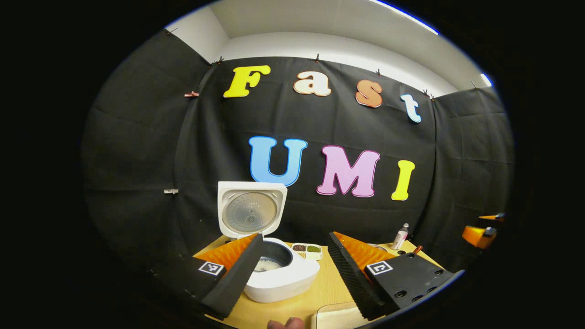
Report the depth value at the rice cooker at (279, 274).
28.0 cm

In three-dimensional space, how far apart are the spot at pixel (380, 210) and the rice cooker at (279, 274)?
72.4 cm

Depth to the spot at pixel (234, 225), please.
44.7 cm

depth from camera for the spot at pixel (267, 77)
79.1 cm

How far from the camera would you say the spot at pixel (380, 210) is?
73.2 cm

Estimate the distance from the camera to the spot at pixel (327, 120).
79.1 cm

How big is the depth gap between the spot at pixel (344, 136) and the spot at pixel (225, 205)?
36.5 cm

